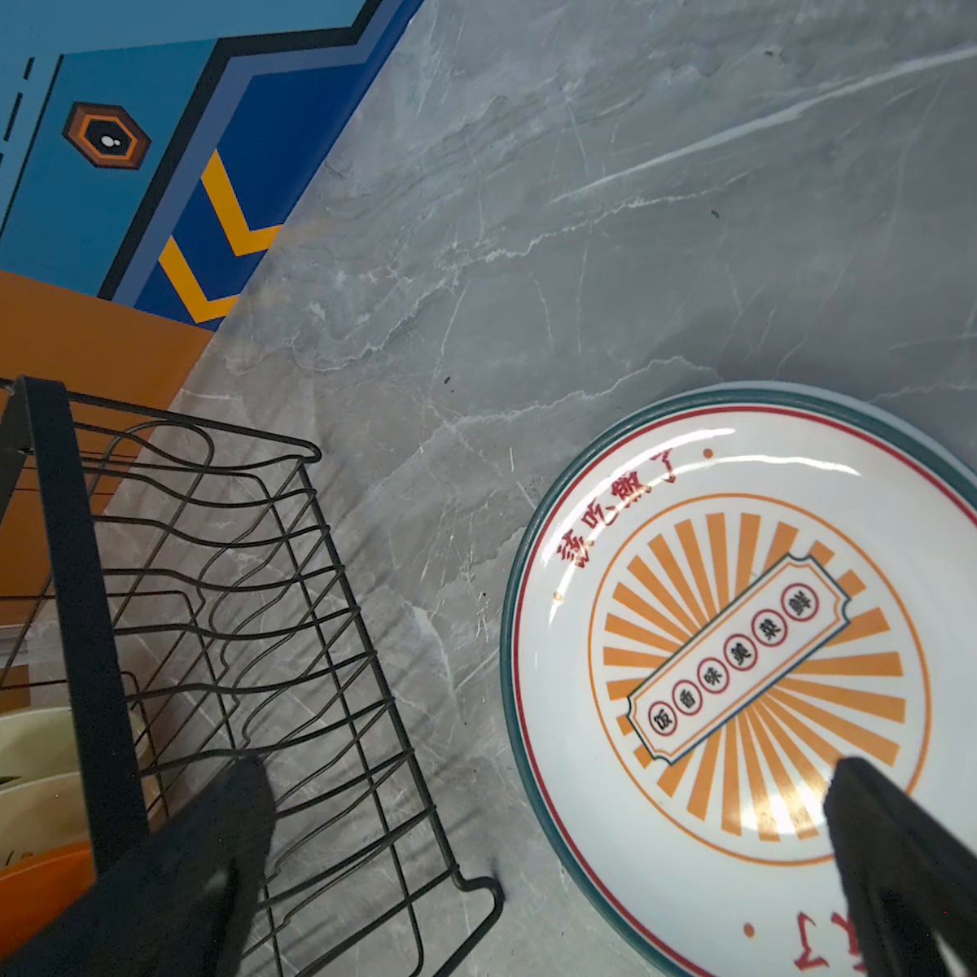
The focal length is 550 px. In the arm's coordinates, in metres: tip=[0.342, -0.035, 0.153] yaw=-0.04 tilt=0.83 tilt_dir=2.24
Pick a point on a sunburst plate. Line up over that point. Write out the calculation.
Sunburst plate: at (768, 661)
Spot straight below the gripper: (742, 669)
Offset right in the picture ≈ 0.009 m
Offset up in the picture ≈ 0.003 m
Picture right, in the arm's axes = (cos(yaw), sin(yaw)) = (cos(-0.04), sin(-0.04)) = (0.999, -0.040)
Picture up, in the arm's axes = (-sin(yaw), cos(yaw)) = (0.040, 0.999)
Move = offset right * picture right + offset up * picture up = 0.009 * (0.999, -0.040) + 0.003 * (0.040, 0.999) = (0.009, 0.003) m
Target = tip + move = (0.342, -0.035) + (0.009, 0.003) = (0.351, -0.032) m
Distance to move = sqrt(0.009^2 + 0.003^2) = 0.009 m
Lined up before moving (within 0.02 m)? 0.009 < 0.02, so yes
